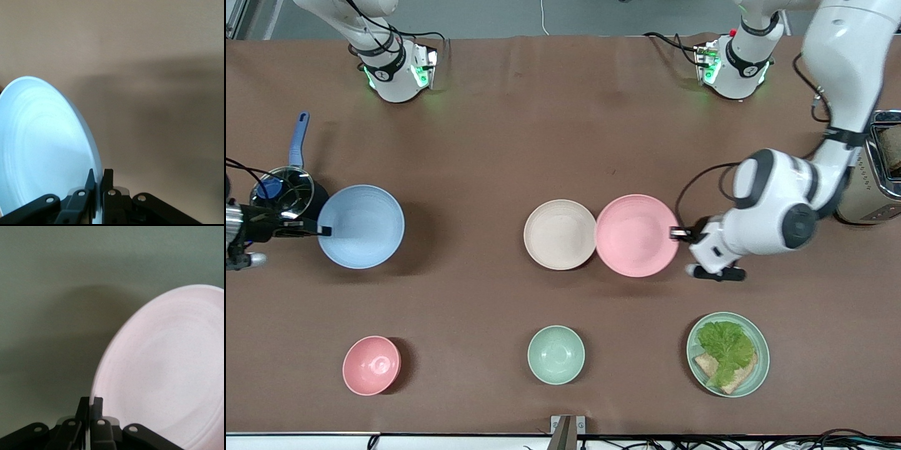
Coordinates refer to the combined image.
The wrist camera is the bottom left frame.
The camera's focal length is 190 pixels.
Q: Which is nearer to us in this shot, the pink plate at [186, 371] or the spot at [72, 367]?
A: the pink plate at [186, 371]
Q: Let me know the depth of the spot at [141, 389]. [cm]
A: 17.7 cm
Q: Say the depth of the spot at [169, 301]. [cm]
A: 15.4 cm
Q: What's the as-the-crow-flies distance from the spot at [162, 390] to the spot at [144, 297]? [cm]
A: 13.7 cm
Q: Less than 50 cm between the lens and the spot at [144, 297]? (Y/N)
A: Y
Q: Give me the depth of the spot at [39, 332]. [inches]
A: 9.7 in
